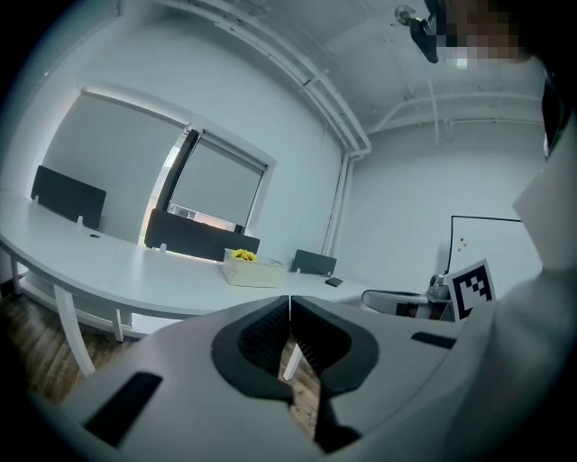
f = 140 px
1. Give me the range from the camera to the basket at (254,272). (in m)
The camera is 0.682 m from the basket at (254,272).
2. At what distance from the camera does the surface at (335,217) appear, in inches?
Somewhere near 71.9 in.
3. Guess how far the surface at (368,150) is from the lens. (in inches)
It's 68.0 in away.
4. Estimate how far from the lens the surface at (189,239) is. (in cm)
Depth: 76.7 cm.
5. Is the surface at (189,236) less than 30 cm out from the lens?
nope
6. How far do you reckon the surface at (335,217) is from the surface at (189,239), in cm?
That's roughly 169.2 cm.
